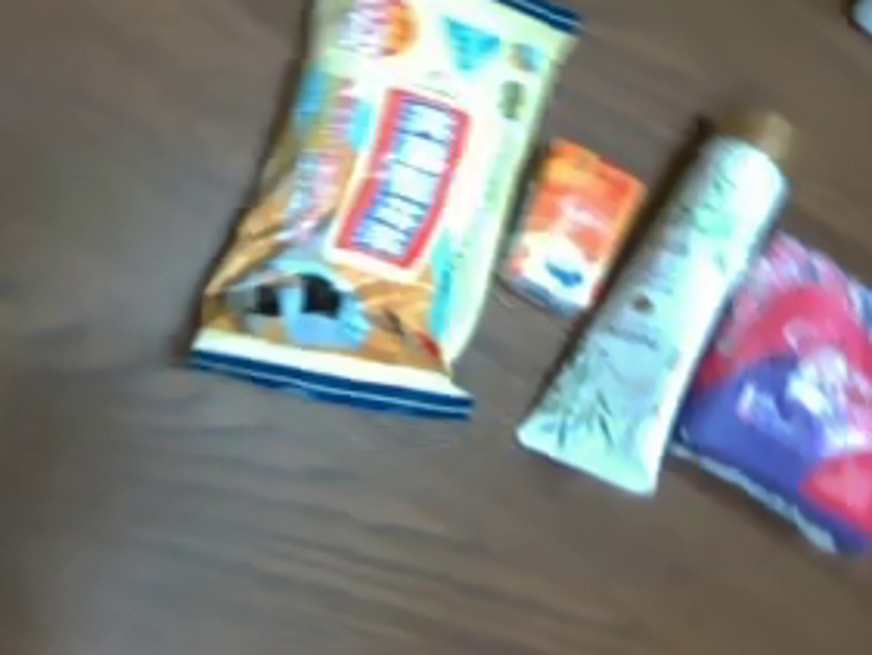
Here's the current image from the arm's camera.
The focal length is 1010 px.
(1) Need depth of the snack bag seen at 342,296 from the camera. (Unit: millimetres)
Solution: 476 millimetres
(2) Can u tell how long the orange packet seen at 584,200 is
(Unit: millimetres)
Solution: 78 millimetres
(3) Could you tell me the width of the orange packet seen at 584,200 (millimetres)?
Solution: 52 millimetres
